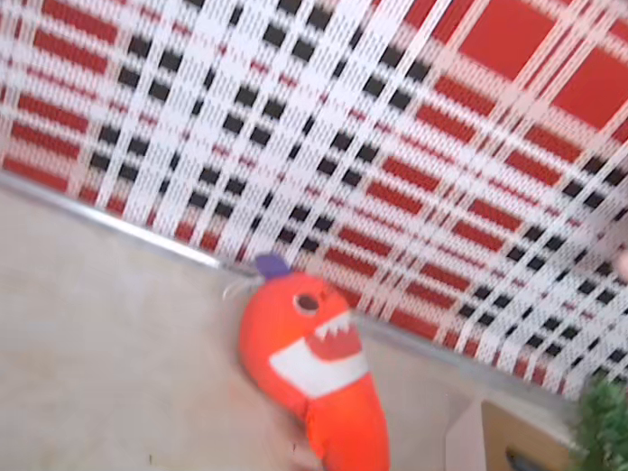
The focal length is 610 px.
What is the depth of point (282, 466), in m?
0.517
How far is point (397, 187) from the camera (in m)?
0.679
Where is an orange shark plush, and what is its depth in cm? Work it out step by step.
Pixel: (300, 347)
Edge pixels: (271, 397), (367, 365)
Span in pixels = sqrt((367 - 271)^2 + (397 - 365)^2) = 101 px
Real span ≈ 8.6 cm
Distance = focal length * real span / span in pixels = 610 * 8.6 / 101 = 51.9 cm
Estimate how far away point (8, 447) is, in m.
0.420
